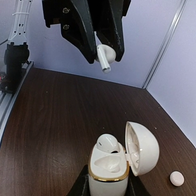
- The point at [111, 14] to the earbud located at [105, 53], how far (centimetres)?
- ~3.8 centimetres
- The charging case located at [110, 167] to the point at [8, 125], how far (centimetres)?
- ~34.3 centimetres
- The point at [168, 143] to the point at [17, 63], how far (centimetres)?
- ~63.1 centimetres
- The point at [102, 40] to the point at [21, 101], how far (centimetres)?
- ~37.3 centimetres
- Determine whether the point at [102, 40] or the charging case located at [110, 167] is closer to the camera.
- the charging case located at [110, 167]
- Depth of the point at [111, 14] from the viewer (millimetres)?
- ~101 millimetres
